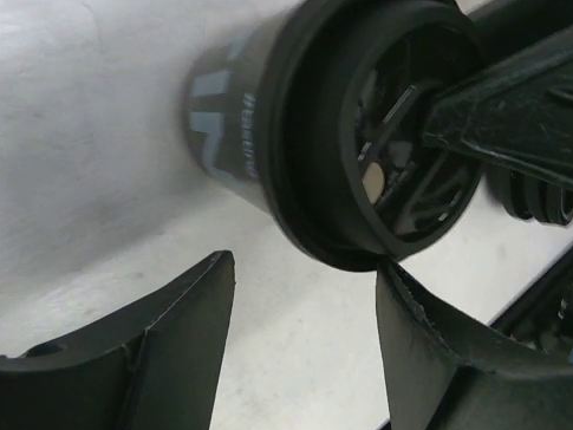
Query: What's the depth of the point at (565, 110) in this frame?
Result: Close to 120 millimetres.
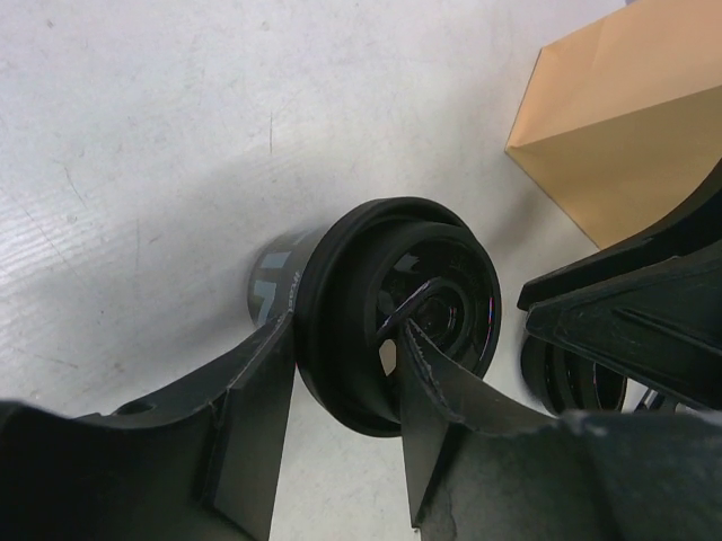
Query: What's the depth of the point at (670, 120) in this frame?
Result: Close to 247 millimetres.
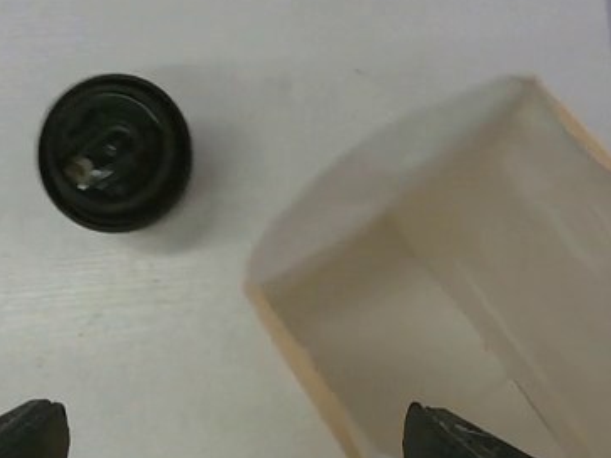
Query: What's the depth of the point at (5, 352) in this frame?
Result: Close to 437 millimetres.
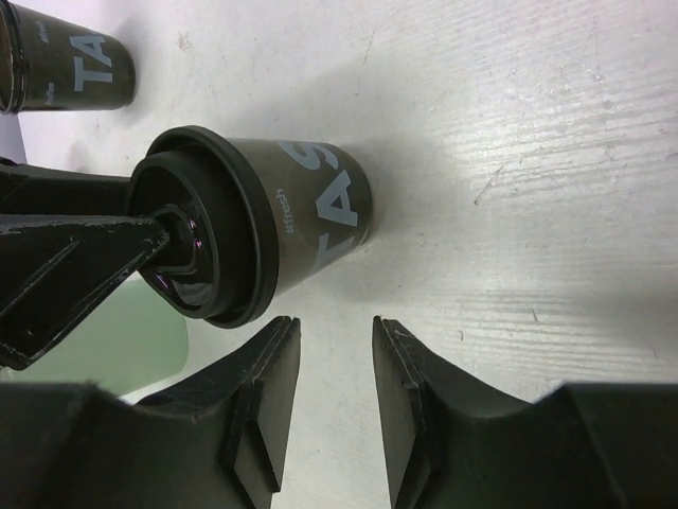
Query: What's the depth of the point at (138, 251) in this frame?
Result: Close to 180 millimetres.
